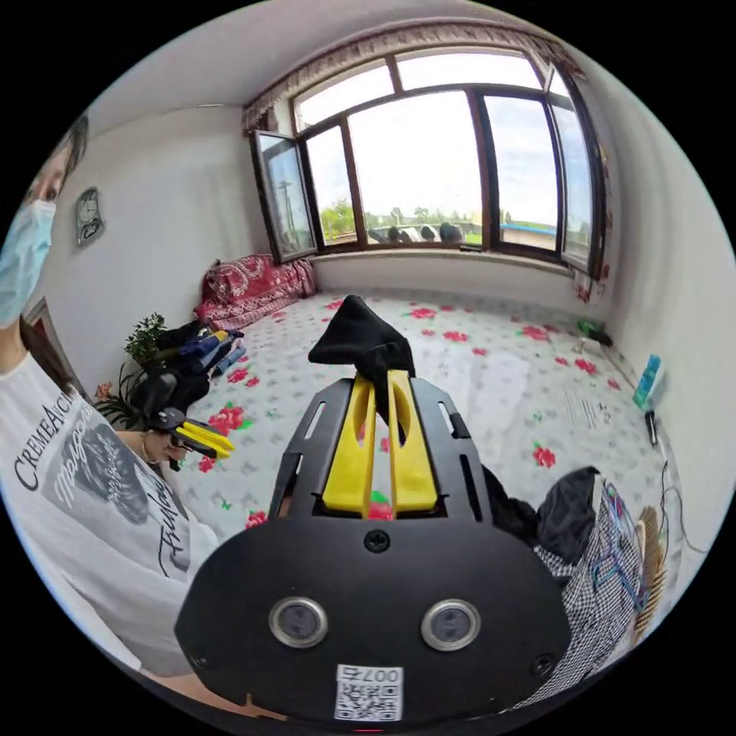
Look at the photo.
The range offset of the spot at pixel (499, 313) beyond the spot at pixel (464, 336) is 20 cm.
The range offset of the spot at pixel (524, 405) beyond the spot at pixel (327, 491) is 57 cm.
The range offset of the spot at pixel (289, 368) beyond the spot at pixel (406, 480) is 90 cm.
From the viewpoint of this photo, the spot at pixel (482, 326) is 110 cm away.
